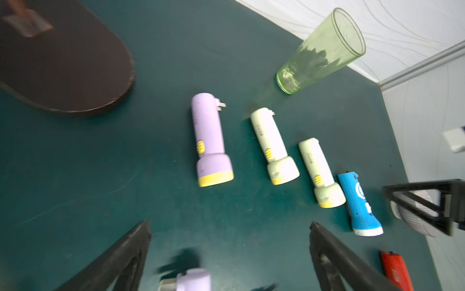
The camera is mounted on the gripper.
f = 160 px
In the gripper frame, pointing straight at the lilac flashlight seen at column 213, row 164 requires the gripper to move down.
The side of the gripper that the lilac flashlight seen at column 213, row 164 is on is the left.
